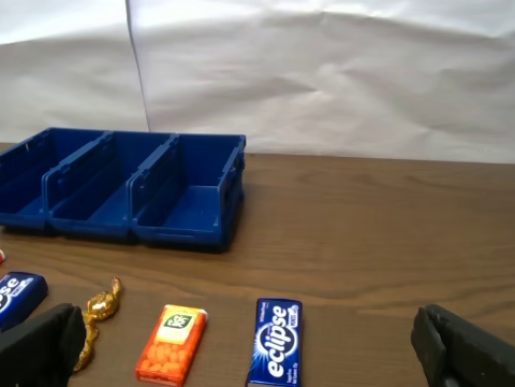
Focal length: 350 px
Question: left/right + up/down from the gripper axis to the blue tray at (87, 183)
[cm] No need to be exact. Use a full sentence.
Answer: The in-plane displacement from the gripper axis to the blue tray at (87, 183) amounts to 22 centimetres left and 12 centimetres down.

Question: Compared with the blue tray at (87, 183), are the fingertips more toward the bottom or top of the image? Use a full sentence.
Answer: The fingertips are closer to the bottom edge than the blue tray at (87, 183).

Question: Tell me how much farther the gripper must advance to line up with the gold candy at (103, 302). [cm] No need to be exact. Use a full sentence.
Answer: The gripper's remaining advance to be level with the gold candy at (103, 302) is 15 centimetres.

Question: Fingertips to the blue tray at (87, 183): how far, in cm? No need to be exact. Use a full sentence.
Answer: The gap from the gripper tips to the blue tray at (87, 183) is around 40 centimetres.

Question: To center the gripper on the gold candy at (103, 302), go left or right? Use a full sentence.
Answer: The gold candy at (103, 302) is positioned to the gripper's left.

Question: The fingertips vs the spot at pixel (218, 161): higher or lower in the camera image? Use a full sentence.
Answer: In the camera image, the fingertips appear lower than the spot at pixel (218, 161).

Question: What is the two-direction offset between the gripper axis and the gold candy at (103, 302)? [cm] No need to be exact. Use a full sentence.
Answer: The sideways and vertical offset from the gripper's axis to the gold candy at (103, 302) is 14 centimetres left and 16 centimetres down.

